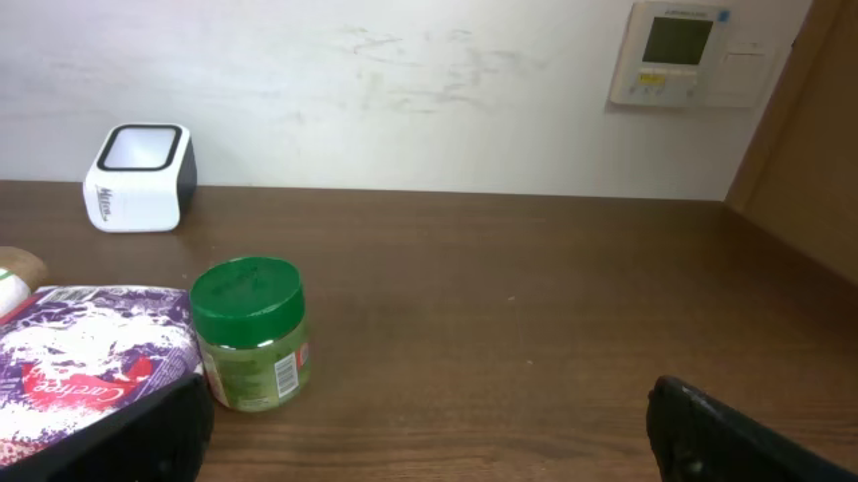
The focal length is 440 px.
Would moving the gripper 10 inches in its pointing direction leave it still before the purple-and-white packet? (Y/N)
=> N
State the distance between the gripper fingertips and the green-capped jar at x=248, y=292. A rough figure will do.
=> About 8 inches from the green-capped jar.
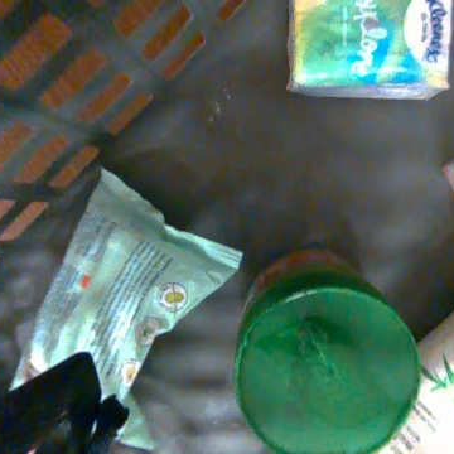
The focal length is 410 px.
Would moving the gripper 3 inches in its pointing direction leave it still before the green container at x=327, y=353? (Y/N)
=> N
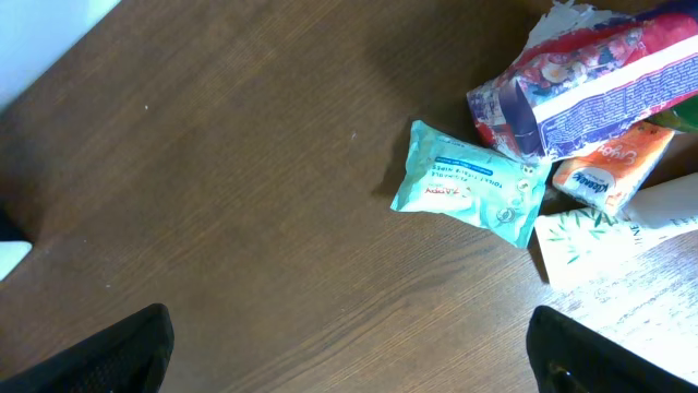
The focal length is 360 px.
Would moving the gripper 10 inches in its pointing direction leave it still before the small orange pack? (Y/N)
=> N
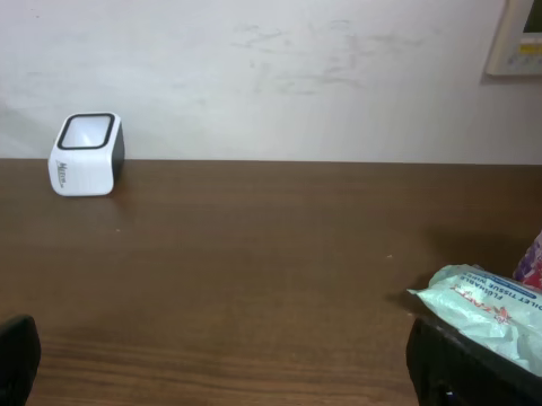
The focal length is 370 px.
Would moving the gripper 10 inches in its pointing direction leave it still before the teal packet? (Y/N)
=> N
